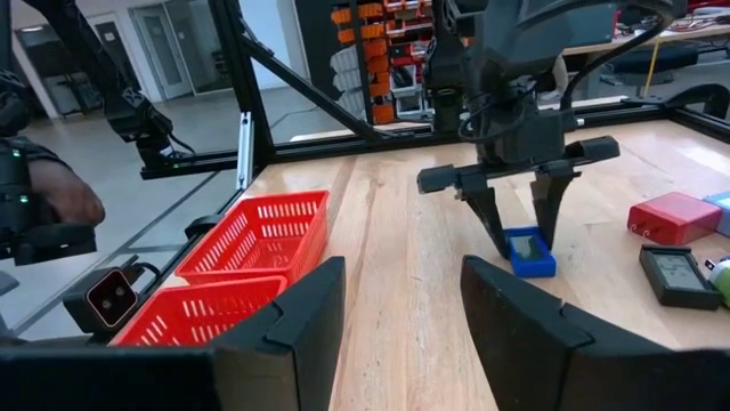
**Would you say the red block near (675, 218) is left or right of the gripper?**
Horizontally, the red block near (675, 218) is offset from the gripper to the right.

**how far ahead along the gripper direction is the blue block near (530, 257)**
The approach-axis offset between the TCP and the blue block near (530, 257) is 0.203 m.

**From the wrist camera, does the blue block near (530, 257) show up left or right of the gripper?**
From the hand's current position, the blue block near (530, 257) is to the right.

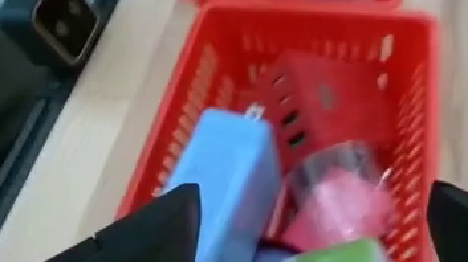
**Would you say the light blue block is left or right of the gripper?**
Horizontally, the light blue block is offset from the gripper to the left.

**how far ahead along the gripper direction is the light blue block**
The approach-axis offset between the TCP and the light blue block is 0.034 m.

